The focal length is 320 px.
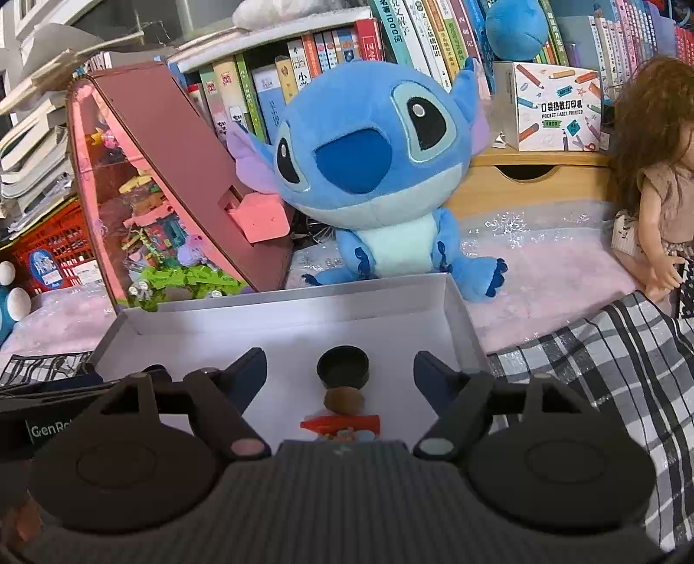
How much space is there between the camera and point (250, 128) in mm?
318

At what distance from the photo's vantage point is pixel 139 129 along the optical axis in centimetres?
18.3

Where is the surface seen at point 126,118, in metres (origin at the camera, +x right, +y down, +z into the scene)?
(-0.155, -0.113, 0.172)

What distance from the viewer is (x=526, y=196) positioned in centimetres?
29.7

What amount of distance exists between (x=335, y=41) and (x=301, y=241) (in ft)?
0.719

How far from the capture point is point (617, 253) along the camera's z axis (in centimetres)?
24.2

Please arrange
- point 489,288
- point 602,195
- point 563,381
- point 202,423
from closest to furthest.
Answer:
point 202,423 < point 563,381 < point 489,288 < point 602,195

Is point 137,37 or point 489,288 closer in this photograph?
point 489,288

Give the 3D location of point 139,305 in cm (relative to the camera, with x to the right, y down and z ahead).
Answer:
(-20.3, 2.9, 27.6)

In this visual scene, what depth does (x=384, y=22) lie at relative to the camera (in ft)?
0.817

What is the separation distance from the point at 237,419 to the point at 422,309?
0.197m

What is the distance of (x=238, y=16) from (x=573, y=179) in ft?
1.385

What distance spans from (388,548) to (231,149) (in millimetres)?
298

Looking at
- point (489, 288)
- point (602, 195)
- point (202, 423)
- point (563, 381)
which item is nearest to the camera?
point (202, 423)

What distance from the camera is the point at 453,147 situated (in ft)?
0.626

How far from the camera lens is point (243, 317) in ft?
0.828

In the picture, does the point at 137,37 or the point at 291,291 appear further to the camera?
the point at 137,37

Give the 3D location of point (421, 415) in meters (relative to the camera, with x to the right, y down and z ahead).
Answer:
(0.046, 0.082, 0.174)

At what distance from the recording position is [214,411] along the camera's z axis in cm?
6.8

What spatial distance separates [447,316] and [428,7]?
1.062 feet

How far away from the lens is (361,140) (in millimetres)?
177

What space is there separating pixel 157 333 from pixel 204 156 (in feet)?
0.563

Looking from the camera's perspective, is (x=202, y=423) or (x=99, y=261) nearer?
(x=202, y=423)
